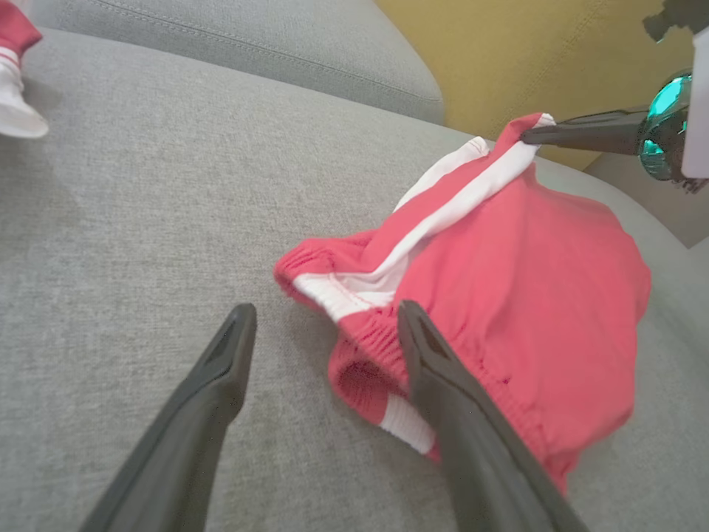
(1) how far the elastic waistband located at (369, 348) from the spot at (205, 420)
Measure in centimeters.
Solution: Best guess: 5.2 cm.
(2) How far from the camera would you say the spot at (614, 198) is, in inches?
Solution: I'd say 21.3 in.
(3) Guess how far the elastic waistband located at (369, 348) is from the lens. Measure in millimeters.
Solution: Close to 106 mm.
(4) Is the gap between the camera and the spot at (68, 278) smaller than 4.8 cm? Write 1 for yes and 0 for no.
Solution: 0
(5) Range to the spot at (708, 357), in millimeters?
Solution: About 302 mm.
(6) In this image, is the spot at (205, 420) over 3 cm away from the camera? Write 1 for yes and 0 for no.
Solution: 1
